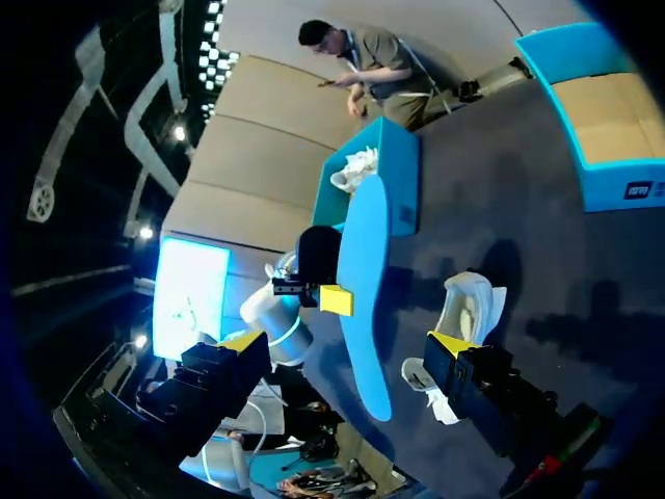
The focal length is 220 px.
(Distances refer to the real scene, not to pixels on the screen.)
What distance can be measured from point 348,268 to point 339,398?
692 millimetres

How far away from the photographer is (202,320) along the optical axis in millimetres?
1477

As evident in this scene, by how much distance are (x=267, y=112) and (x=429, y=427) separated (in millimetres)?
2780

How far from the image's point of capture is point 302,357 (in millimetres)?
435

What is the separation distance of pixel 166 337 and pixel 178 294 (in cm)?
39.5

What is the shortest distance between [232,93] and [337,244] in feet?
8.559

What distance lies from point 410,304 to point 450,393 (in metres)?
0.448

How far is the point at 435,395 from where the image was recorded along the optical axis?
306 mm

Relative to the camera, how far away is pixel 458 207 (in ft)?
1.408

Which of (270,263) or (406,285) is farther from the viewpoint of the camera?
(270,263)

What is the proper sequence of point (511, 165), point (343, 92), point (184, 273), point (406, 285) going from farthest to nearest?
point (343, 92), point (184, 273), point (406, 285), point (511, 165)

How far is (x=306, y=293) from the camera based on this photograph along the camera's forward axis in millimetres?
277

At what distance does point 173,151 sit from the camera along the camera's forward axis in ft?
11.439

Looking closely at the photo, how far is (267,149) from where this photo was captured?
210.7 centimetres

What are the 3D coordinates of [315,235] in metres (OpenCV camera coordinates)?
(-0.044, -0.027, 0.297)

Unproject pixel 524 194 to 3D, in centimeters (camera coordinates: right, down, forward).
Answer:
(32.5, -11.1, 29.4)

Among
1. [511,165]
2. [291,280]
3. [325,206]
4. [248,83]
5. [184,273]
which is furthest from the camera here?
[248,83]

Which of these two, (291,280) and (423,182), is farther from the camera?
(423,182)

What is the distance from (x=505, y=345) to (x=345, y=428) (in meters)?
2.183

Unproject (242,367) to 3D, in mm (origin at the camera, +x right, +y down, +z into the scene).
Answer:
(-46, 49, 78)

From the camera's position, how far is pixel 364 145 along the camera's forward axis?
0.630m

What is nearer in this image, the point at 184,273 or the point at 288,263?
the point at 288,263

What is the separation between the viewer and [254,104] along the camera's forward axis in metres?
1.854
